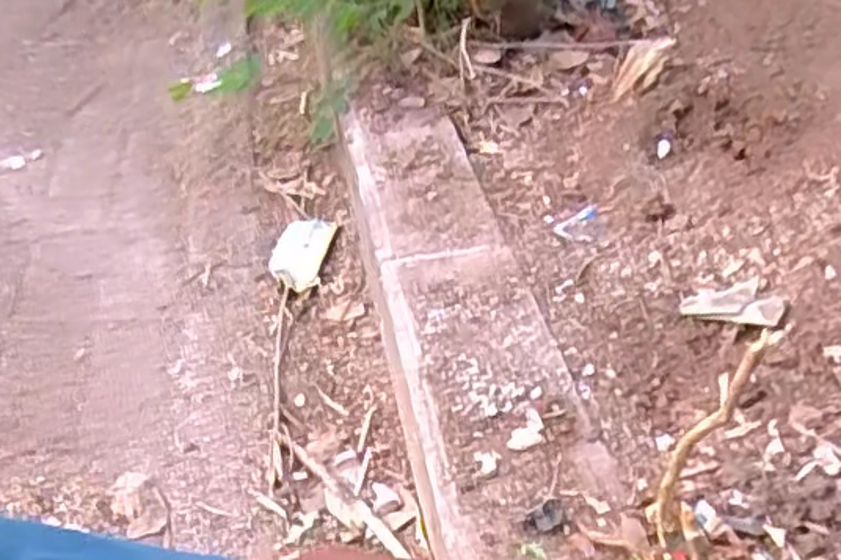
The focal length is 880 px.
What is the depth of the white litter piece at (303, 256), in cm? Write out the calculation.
Endpoints: (314, 218), (289, 290)
True span: about 10.2 cm
Apparent span = sqrt((314 - 289)^2 + (290 - 218)^2) = 76 px
Depth = focal length * true span / apparent span = 880 * 10.2 / 76 = 118.1 cm
